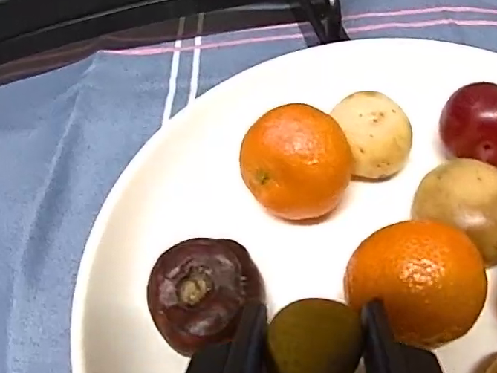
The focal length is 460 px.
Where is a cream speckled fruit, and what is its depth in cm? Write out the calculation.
Location: (374, 135)
Opposite edges: (360, 91), (391, 177)
Span in the image = sqrt((391 - 360)^2 + (177 - 91)^2) = 91 px
Real span ≈ 3.8 cm
Depth = focal length * real span / span in the image = 460 * 3.8 / 91 = 19.2 cm
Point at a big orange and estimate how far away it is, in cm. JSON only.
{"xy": [417, 280], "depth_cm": 12.6}
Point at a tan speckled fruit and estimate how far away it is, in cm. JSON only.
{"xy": [469, 209], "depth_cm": 15.4}
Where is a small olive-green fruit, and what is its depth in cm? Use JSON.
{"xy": [314, 345], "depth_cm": 10.2}
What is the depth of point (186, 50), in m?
0.275
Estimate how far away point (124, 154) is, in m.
0.217
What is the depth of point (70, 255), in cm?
17.5
